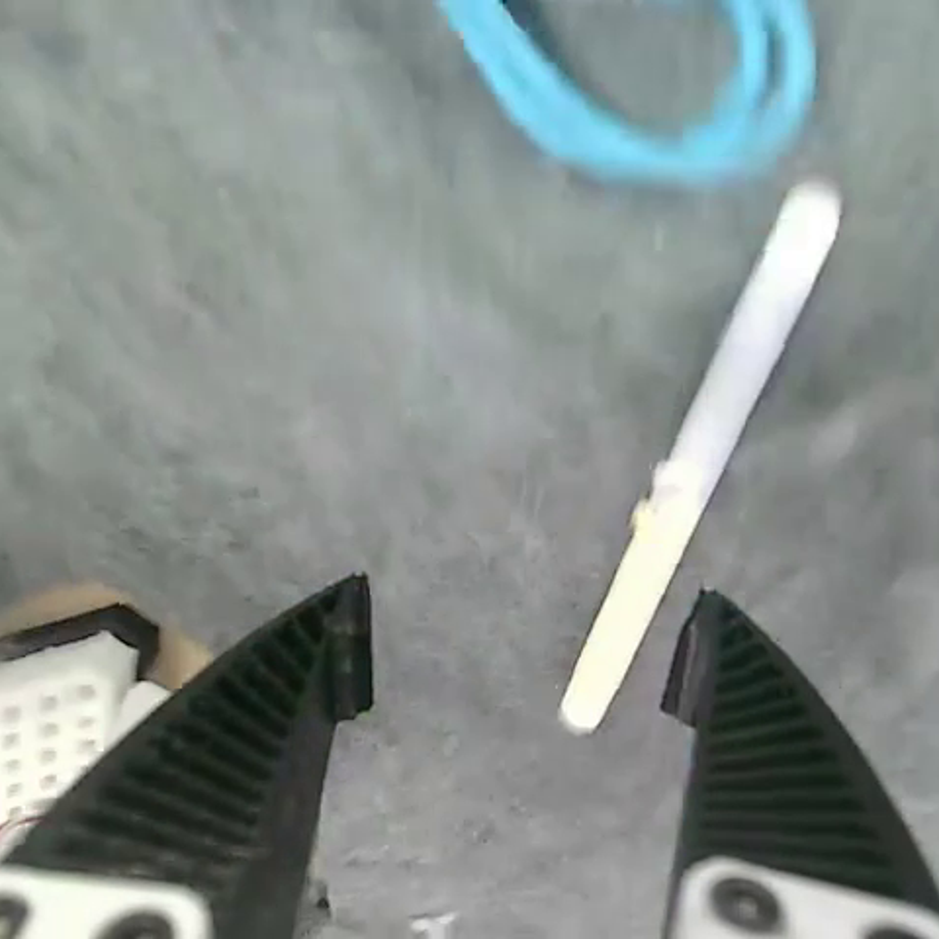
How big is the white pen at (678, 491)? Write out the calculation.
Physical size ≈ 14.9 cm
Opposite edges: (565, 727), (827, 184)
Size in the image = √((827 - 565)² + (727 - 184)²) = 603 px
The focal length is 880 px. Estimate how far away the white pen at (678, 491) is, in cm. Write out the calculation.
Distance = focal length × physical size / size in the image = 880 × 14.9 / 603 = 21.7 cm
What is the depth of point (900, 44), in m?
0.172
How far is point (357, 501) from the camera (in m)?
0.213
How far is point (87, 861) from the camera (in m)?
0.079
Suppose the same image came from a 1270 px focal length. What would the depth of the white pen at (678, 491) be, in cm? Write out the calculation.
Distance = focal length × physical size / size in the image = 1270 × 14.9 / 603 = 31.4 cm
